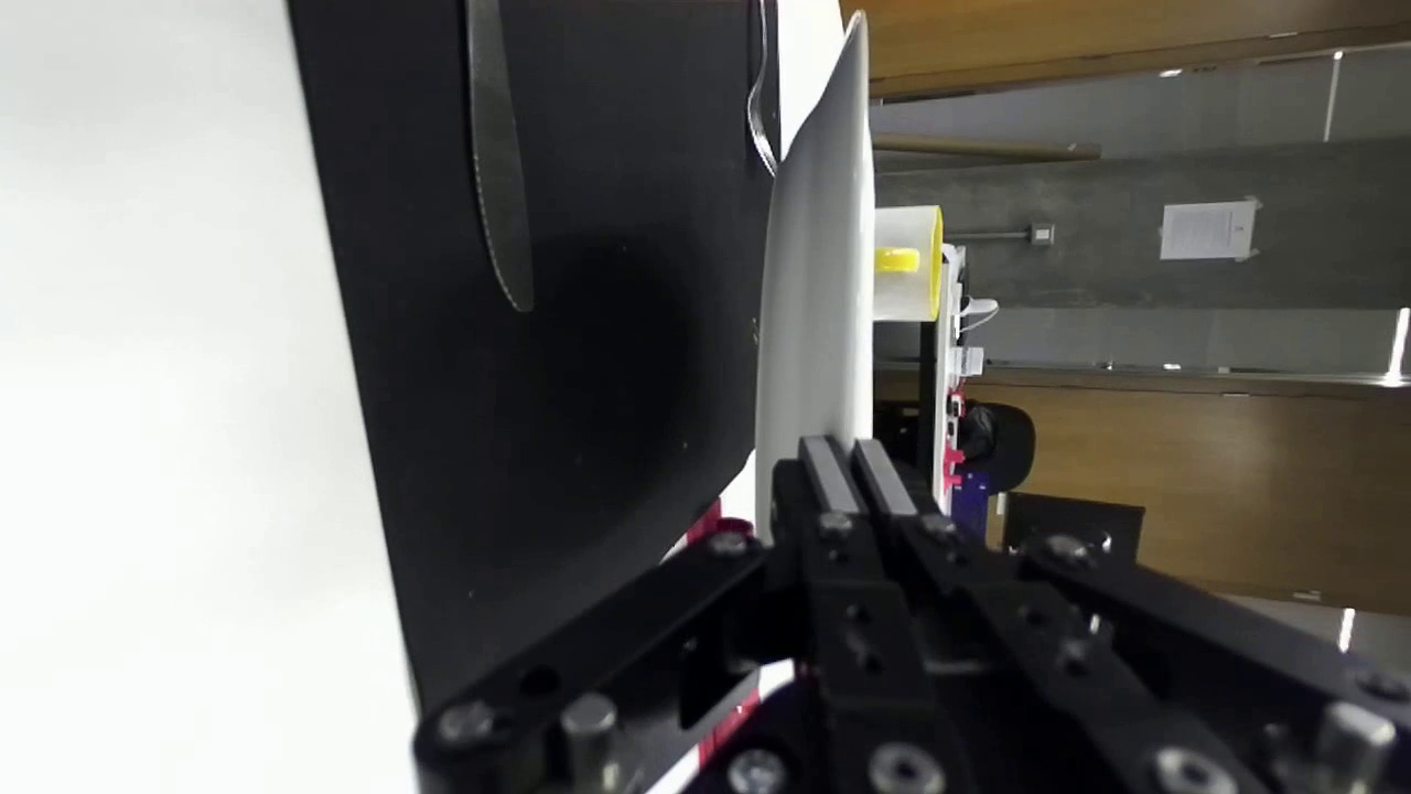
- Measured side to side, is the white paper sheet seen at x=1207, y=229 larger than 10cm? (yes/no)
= yes
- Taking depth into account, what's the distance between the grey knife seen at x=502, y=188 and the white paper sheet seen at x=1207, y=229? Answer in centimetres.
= 451.8
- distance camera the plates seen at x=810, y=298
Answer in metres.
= 0.198
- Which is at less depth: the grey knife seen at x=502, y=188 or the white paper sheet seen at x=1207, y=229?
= grey knife
